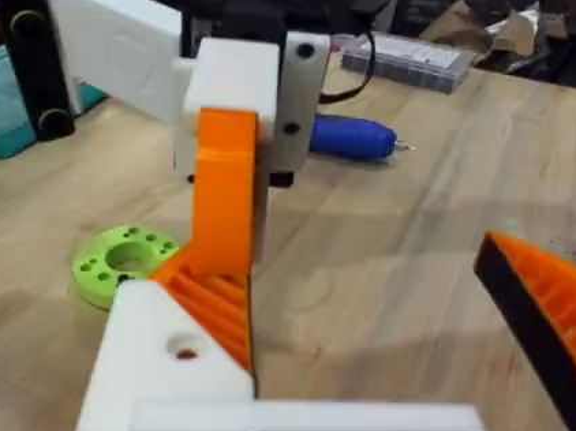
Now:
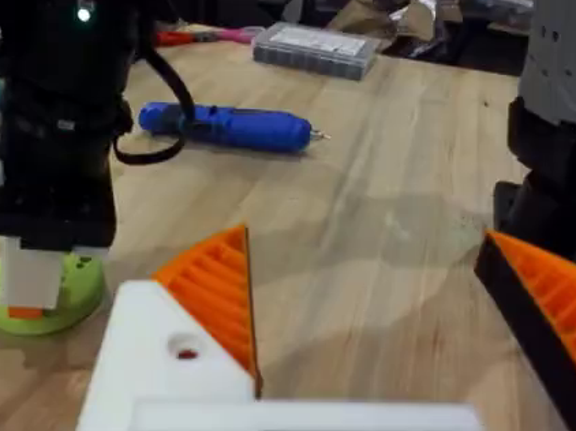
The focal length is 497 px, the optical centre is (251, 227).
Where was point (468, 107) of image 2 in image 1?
[567, 126]
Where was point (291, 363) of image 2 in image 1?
[358, 367]
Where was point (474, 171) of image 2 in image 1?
[568, 194]
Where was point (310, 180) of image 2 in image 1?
[390, 190]
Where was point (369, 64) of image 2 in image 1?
[461, 77]
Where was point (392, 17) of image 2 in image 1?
[489, 30]
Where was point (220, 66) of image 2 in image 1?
hidden
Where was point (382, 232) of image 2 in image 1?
[463, 248]
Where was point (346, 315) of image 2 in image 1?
[417, 327]
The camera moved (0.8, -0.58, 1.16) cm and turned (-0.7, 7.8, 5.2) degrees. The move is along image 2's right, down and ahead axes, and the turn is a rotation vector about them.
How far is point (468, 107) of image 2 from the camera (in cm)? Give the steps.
Same point in image 1: (567, 126)
Lens distortion: small
With the camera's turn undone = (567, 126) rotated by (0.7, -7.8, -5.2) degrees = (470, 104)
Disparity in y = 104 − 107 = -3 px, too small to triangulate
Depth by eye ≈ 75.1 cm
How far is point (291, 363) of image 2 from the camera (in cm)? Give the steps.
Same point in image 1: (358, 367)
Lens distortion: small
With the camera's turn undone = (358, 367) rotated by (0.7, -7.8, -5.2) degrees = (300, 351)
Disparity in y = 351 − 363 = -12 px
Pixels from centre = 351 − 227 = 124 px
Depth = (focal length × move down − pixels from centre × move ahead) ÷ disparity = (497 × (-0.58) − 124 × 1.16) ÷ (-12) = (-288.26 − 143.84) ÷ (-12) = -432.1 ÷ (-12) = 36.0 cm
